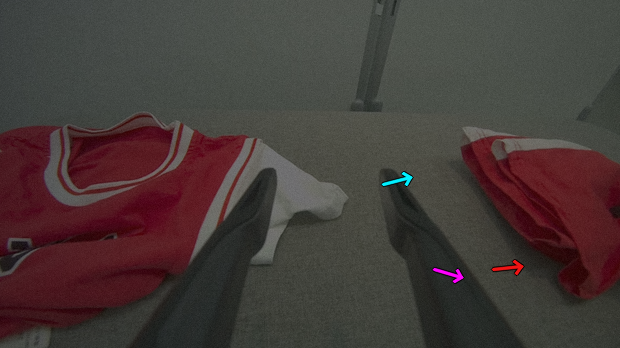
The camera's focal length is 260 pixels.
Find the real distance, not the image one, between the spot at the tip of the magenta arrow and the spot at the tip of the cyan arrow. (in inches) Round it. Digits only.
8
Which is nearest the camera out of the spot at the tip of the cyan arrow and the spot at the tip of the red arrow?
spot at the tip of the red arrow
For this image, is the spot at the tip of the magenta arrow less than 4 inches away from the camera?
yes
